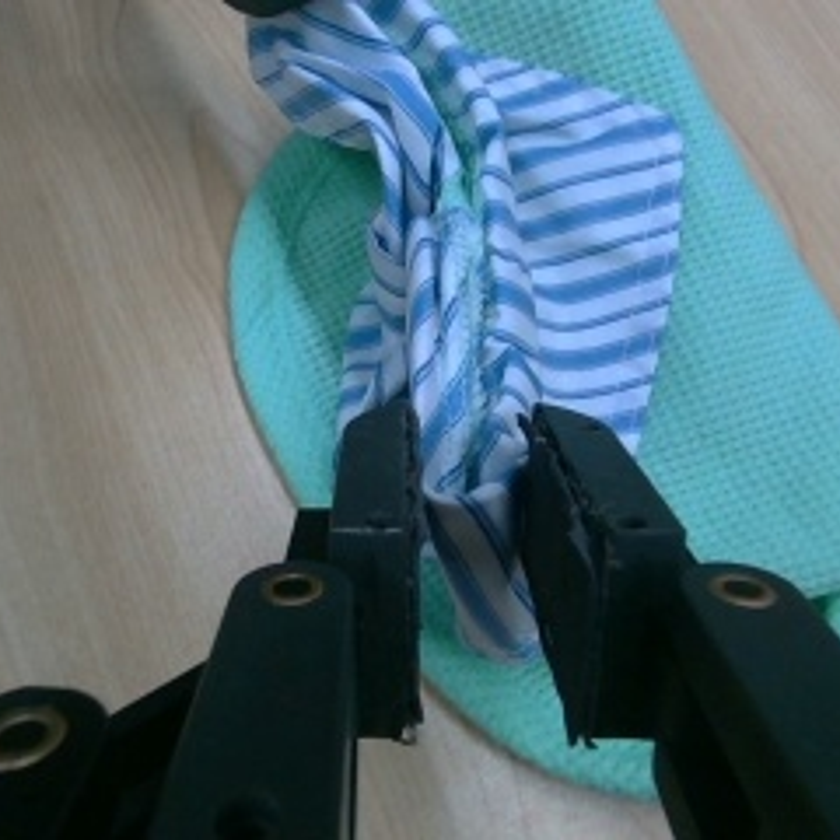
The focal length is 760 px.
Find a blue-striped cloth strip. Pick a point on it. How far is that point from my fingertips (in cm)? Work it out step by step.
Where the fingertips would meet: pixel (465, 463), depth ≈ 11.2 cm
Blue-striped cloth strip: pixel (579, 173), depth ≈ 16.3 cm
Ahead = object depth − fingertip depth = 16.3 − 11.2 = 5.1 cm
Right of the fingertips ≈ 2.9 cm
Down from the fingertips ≈ -5.9 cm
Straight-line distance = √(ahead² + right² + down²) = √(5.1² + 2.9² + (-5.9)²) = 8.3 cm
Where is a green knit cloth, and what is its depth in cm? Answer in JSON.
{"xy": [806, 488], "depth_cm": 15.2}
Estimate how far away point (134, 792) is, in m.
0.060
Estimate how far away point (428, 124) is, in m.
0.128
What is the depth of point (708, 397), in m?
0.158
